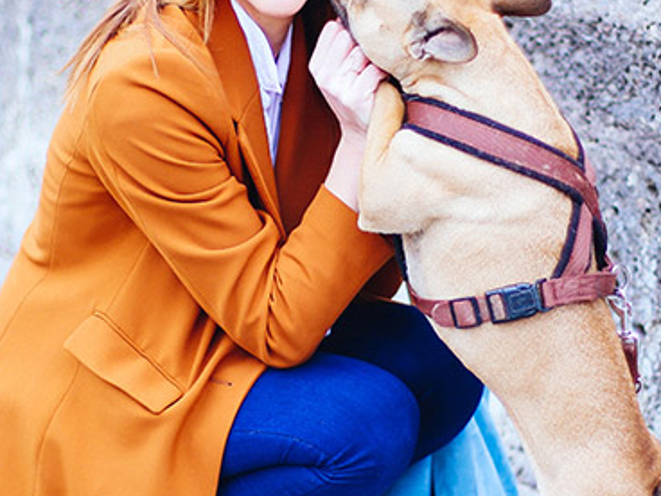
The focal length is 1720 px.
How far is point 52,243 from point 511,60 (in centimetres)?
92

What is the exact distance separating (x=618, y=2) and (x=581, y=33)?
0.10m

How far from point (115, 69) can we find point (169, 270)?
378 millimetres

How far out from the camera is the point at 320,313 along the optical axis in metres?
2.88

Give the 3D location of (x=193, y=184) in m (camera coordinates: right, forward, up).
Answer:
(-0.23, 2.87, 0.11)

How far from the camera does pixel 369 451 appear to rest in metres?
2.93

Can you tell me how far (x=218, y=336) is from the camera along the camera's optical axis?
3050 millimetres

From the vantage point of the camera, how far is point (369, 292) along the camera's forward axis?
3310mm

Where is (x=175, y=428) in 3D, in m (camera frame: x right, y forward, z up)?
(-0.26, 2.93, -0.31)

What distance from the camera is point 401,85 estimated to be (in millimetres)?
2759

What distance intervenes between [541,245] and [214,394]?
2.20ft

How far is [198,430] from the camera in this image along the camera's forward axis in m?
2.95

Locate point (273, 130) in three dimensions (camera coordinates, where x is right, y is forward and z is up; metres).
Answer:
(-0.10, 3.14, 0.21)

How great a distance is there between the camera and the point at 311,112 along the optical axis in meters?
3.18

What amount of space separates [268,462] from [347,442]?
148mm

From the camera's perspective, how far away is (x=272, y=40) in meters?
3.11

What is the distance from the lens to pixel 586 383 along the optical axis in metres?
2.63

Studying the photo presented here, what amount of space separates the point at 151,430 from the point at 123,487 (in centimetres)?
11
